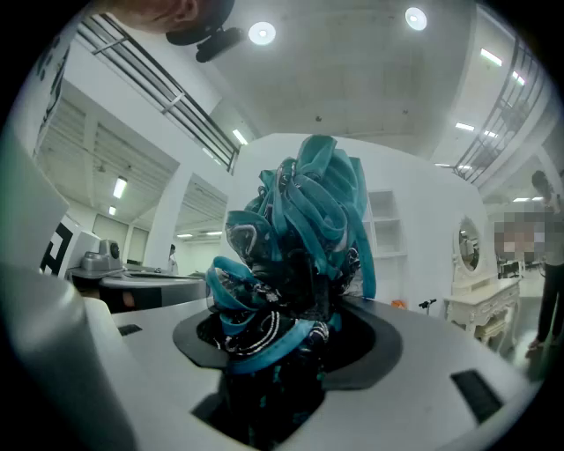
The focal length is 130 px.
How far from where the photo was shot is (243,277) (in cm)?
8.6

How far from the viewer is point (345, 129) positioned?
3901 millimetres

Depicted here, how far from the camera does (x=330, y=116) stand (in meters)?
3.595

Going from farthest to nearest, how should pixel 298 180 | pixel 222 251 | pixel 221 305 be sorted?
pixel 222 251 → pixel 298 180 → pixel 221 305

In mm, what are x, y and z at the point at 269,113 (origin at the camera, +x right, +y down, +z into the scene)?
(-487, -3703, 3511)

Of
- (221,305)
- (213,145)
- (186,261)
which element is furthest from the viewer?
(186,261)

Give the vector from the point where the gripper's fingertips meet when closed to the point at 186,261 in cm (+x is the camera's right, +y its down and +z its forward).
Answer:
(-420.1, 138.5, 479.0)

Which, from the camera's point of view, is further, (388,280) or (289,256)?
(388,280)

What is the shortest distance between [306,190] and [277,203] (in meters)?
0.024

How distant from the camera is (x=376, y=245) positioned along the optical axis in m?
1.057

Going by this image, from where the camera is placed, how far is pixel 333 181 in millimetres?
98

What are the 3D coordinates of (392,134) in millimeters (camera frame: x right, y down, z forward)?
(4014, -3472, 3517)

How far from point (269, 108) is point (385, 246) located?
15.685ft

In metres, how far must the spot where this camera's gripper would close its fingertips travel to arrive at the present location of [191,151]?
2.430

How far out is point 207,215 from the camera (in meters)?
3.445

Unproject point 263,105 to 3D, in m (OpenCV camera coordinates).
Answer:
(-0.635, -3.822, 3.266)

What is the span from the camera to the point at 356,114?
10.954 ft

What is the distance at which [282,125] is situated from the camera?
391.2 cm

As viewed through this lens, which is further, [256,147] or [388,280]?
[256,147]

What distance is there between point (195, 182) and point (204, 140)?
1.134 meters

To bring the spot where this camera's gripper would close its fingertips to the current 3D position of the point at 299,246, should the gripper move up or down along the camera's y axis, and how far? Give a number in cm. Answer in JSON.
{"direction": "up", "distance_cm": 3.9}

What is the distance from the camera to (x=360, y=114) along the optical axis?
10.904ft

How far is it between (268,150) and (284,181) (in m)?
2.731

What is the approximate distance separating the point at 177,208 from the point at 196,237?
4178 millimetres

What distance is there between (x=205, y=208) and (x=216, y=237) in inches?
71.99

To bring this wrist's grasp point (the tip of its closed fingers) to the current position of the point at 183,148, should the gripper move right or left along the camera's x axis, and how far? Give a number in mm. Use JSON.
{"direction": "left", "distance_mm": 1470}

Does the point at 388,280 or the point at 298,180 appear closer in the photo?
the point at 298,180
